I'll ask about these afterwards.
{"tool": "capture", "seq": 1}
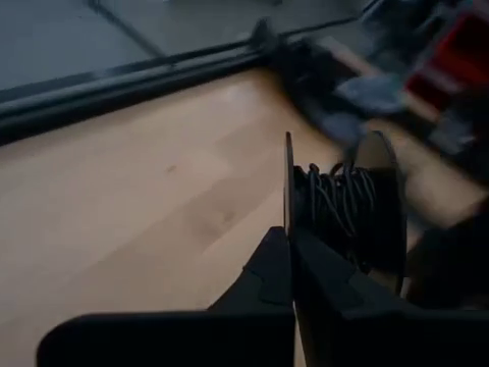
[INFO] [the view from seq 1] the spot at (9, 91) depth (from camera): 54 in.
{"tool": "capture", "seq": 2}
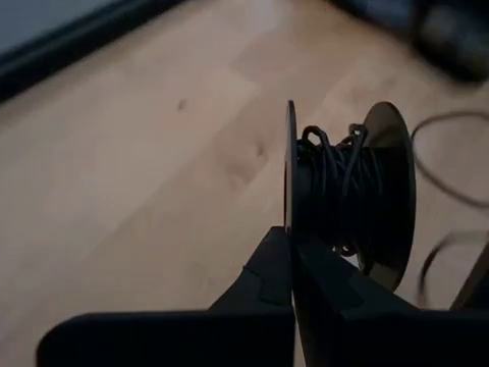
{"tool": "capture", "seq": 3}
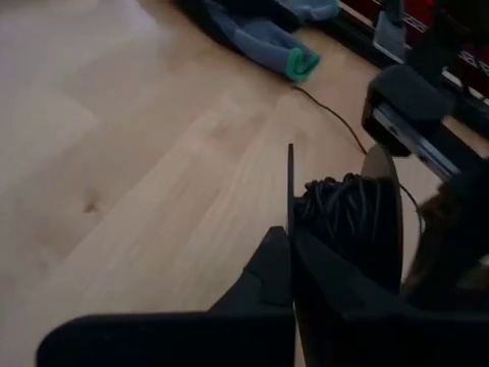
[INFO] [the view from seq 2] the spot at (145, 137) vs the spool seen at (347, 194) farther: The spot at (145, 137).
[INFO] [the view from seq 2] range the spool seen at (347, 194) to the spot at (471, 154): 8 in.
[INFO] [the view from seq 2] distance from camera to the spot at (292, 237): 4 in.
